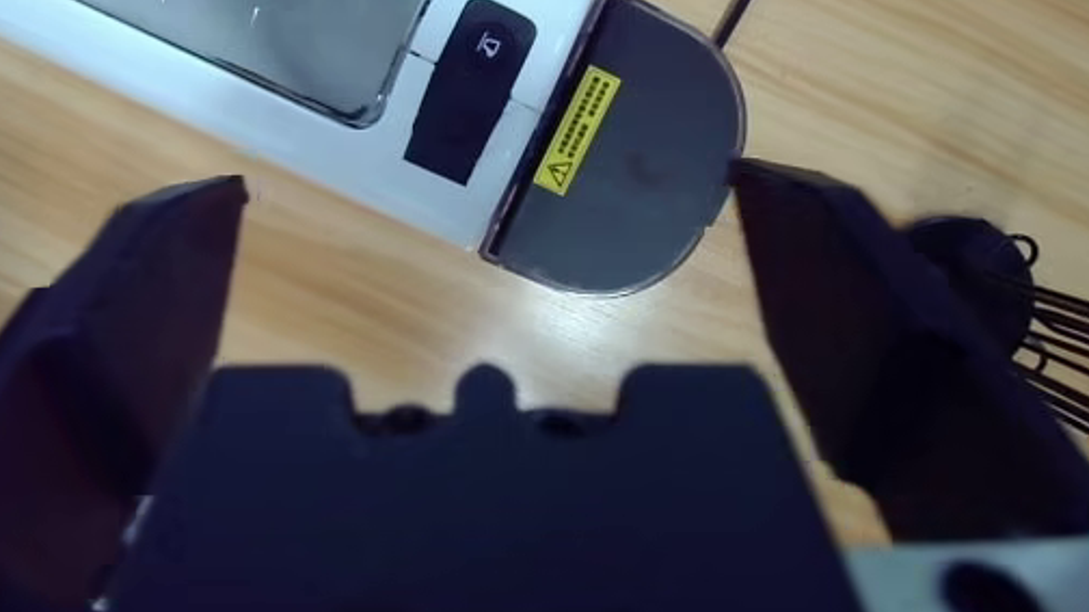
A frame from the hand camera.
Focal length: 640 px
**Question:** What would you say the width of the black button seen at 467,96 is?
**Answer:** 0.021m

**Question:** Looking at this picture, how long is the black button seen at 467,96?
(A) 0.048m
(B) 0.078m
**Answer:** A

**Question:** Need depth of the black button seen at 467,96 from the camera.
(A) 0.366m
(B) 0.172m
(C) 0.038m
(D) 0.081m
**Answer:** B

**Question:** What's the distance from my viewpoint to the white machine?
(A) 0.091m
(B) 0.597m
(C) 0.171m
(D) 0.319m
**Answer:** C

